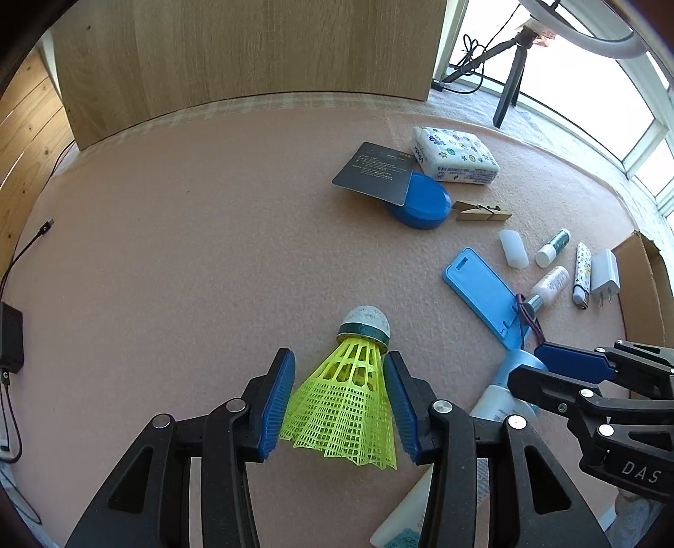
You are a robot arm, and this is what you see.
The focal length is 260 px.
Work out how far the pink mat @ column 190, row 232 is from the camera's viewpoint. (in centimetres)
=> 16.1
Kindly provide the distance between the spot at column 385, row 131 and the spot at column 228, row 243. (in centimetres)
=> 18.1
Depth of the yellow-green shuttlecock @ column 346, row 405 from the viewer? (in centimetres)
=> 9.6
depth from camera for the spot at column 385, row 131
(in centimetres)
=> 21.8
